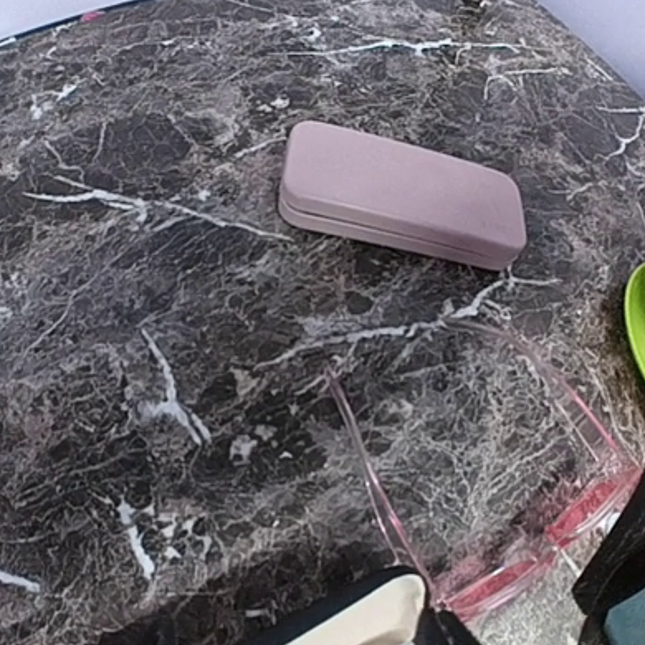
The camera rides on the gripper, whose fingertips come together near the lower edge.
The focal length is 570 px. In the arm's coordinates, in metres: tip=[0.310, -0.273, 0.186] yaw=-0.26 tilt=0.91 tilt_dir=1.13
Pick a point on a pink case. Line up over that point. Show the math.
Pink case: at (351, 184)
Where the gripper would land: (222, 620)
Error right in the picture ≈ 0.066 m
Error up in the picture ≈ 0.241 m
Picture right, in the arm's axes = (cos(yaw), sin(yaw)) = (cos(-0.26), sin(-0.26)) = (0.966, -0.257)
Picture up, in the arm's axes = (-sin(yaw), cos(yaw)) = (0.257, 0.966)
Move = error right × picture right + error up × picture up = 0.066 × (0.966, -0.257) + 0.241 × (0.257, 0.966) = (0.126, 0.216) m
Goal = tip + move = (0.310, -0.273) + (0.126, 0.216) = (0.436, -0.057) m
Distance to move = √(0.126² + 0.216²) = 0.250 m
Lined up already (within 0.02 m)? 0.250 ≥ 0.02, so no
